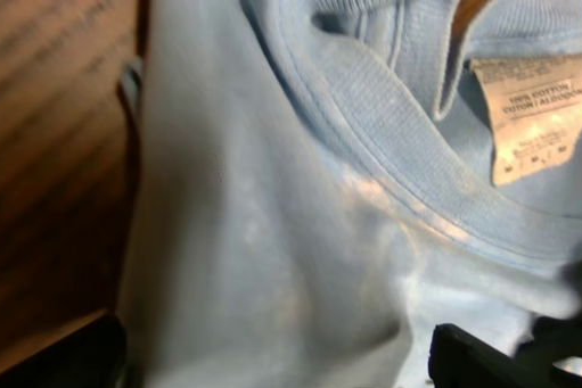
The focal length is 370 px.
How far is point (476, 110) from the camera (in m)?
0.147
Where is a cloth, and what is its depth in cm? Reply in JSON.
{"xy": [338, 238], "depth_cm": 12.5}
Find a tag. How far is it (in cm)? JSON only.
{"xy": [541, 90], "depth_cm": 15.2}
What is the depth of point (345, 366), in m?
0.133
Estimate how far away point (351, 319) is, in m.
0.129
